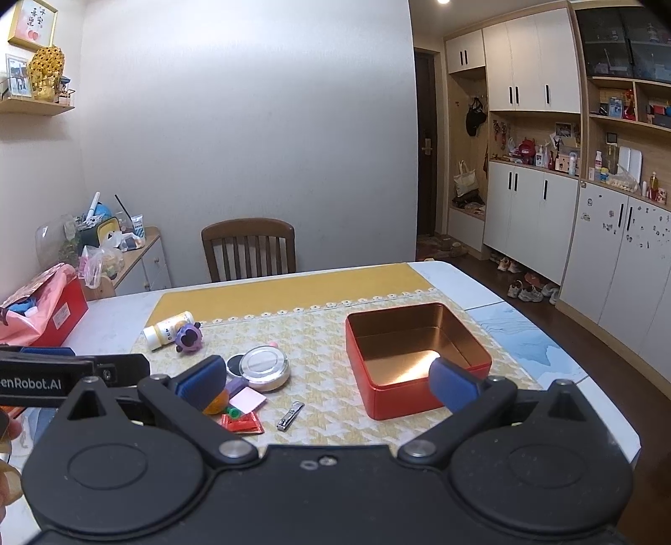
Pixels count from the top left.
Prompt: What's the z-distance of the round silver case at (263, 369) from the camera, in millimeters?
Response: Approximately 444 millimeters.

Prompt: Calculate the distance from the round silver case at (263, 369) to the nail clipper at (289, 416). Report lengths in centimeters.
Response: Somewhere around 8.3 centimeters.

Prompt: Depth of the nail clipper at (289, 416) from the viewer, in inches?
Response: 15.6 inches or so.

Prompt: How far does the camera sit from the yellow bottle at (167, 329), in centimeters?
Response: Close to 54.2 centimeters.

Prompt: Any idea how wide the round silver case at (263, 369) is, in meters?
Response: My estimate is 0.074 meters.

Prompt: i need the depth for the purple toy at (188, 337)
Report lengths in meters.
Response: The purple toy at (188, 337) sits about 0.516 meters away.

